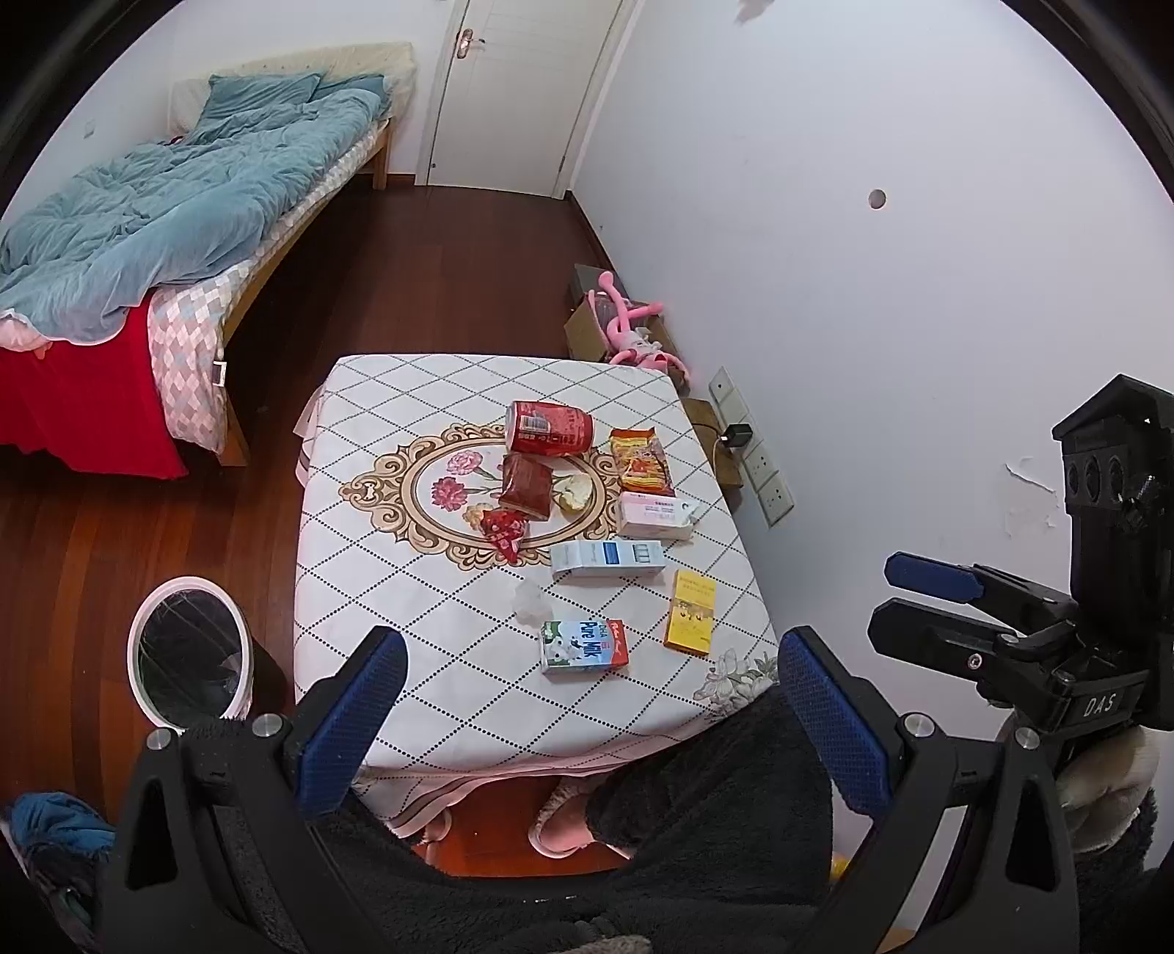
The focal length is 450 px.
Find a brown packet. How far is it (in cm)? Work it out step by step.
Location: (527, 486)
Endpoints: (523, 516), (531, 456)
Span in the image = √((531 - 523)² + (516 - 456)²) = 61 px
Actual span ≈ 7.6 cm
Distance = focal length × actual span / span in the image = 450 × 7.6 / 61 = 56.1 cm
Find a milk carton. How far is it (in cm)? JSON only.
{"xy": [583, 647], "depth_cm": 42.8}
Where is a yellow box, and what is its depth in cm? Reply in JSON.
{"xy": [690, 609], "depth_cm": 51.0}
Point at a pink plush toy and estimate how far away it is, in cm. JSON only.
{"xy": [629, 335], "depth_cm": 125.1}
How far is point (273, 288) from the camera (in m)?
1.224
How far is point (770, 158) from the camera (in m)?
0.850
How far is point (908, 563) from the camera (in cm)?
19.1
